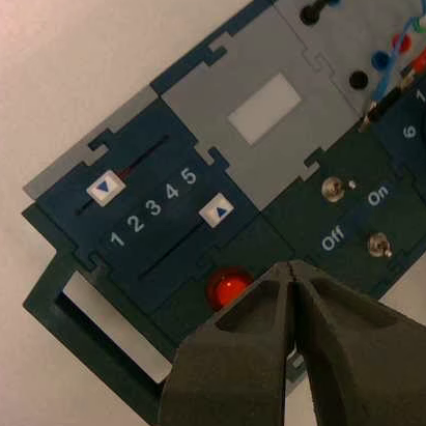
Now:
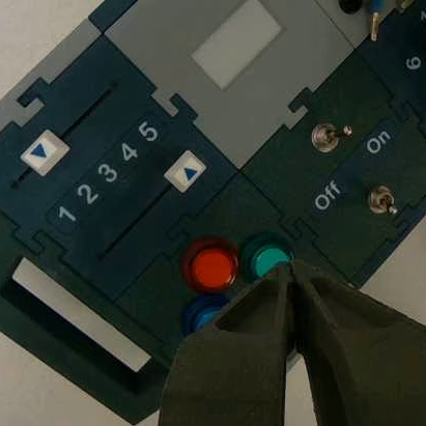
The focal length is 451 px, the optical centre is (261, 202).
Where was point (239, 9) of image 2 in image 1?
[268, 83]
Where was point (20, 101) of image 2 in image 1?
[90, 145]
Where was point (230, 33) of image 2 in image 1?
[260, 101]
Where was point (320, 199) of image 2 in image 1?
[327, 241]
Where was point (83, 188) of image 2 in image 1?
[132, 218]
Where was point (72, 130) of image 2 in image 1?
[128, 171]
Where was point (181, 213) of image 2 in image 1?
[210, 244]
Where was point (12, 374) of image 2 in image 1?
[44, 382]
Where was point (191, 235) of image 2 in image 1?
[216, 264]
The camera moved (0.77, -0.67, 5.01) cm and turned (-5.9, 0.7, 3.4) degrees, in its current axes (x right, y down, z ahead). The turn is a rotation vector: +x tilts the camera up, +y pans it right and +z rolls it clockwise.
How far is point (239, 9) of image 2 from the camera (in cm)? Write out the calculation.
In image 1: (268, 83)
Lens distortion: small
Corrected for the turn = (268, 83) rotated by (5.9, -0.7, -3.4) degrees = (254, 32)
Shift in y = 32 - 9 = 23 px
Pixels from centre = 32 - 202 = -170 px
Depth = (focal length * move down - pixels from centre * move ahead) / shift = (451 * (-0.67) - (-170) * 5.01) / 23 = (-302.17 - (-851.7)) / 23 = 549.53 / 23 = 23.9 cm
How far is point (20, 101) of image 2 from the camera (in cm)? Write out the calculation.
In image 1: (90, 145)
Lens distortion: small
Corrected for the turn = (90, 145) rotated by (5.9, -0.7, -3.4) degrees = (76, 107)
Shift in x = 76 - 20 = 56 px
Pixels from centre = 76 - 261 = -185 px
Depth = (focal length * move right - pixels from centre * move ahead) / shift = (451 * 0.77 - (-185) * 5.01) / 56 = (347.27 - (-926.85)) / 56 = 1274.12 / 56 = 22.8 cm
